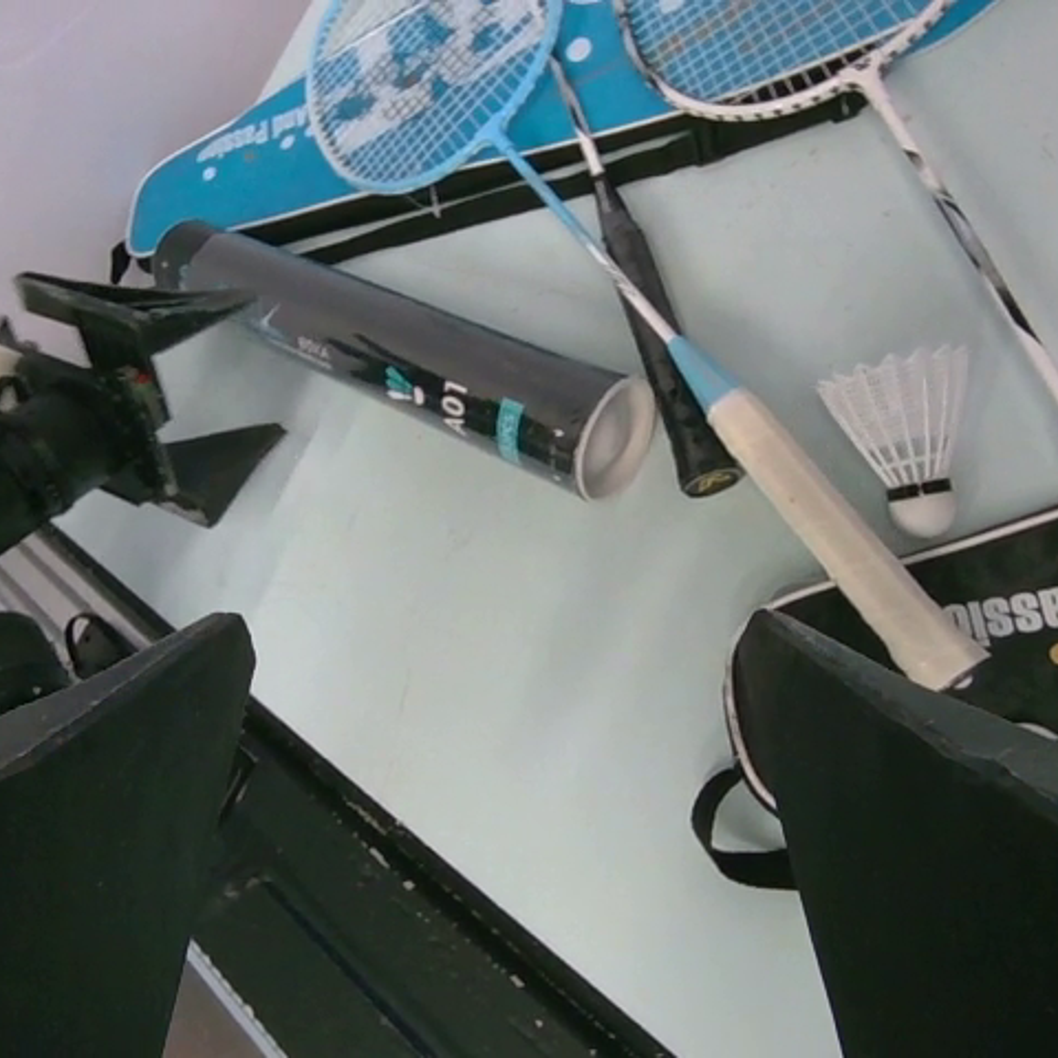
- longest extent of the white racket handle located at (x=929, y=649): 15.7 centimetres.
- shallower of the white feather shuttlecock located at (x=895, y=406) and the white racket handle located at (x=929, y=649): The white racket handle.
- the white racket handle located at (x=929, y=649) physical width: 2.5 centimetres.
